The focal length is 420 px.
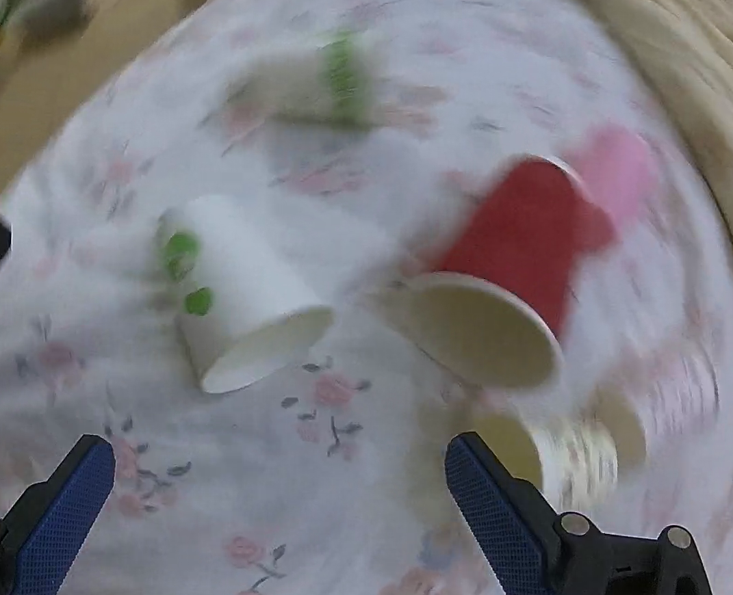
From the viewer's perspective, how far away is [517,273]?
17.7 centimetres

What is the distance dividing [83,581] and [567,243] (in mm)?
312

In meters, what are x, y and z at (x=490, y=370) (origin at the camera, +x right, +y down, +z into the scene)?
(0.065, 0.036, 0.211)

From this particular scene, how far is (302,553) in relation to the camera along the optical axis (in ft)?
0.615

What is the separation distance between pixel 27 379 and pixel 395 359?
214 millimetres

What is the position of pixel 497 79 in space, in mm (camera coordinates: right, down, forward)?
(127, -195, 333)

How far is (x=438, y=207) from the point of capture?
27.3 cm

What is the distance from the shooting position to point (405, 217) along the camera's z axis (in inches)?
10.48

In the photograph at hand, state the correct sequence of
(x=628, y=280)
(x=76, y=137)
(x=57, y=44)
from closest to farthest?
(x=76, y=137) → (x=628, y=280) → (x=57, y=44)

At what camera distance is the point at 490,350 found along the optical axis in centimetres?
20.1

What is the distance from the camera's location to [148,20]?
0.989m

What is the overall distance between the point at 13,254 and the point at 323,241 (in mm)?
202

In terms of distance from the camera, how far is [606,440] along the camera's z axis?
19.4 centimetres

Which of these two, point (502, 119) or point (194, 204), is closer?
point (194, 204)

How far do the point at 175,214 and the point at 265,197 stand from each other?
0.250ft

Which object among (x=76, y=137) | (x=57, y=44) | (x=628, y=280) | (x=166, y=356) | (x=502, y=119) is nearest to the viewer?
(x=166, y=356)

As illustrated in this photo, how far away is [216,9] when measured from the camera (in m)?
0.302

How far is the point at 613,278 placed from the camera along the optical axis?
0.282 metres

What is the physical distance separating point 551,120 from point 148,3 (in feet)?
4.580

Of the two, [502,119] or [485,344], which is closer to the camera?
[485,344]

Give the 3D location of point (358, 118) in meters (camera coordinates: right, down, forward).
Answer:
(-0.001, -0.117, 0.259)

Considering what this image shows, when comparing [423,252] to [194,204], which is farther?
[423,252]

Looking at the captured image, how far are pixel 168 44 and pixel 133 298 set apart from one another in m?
0.225
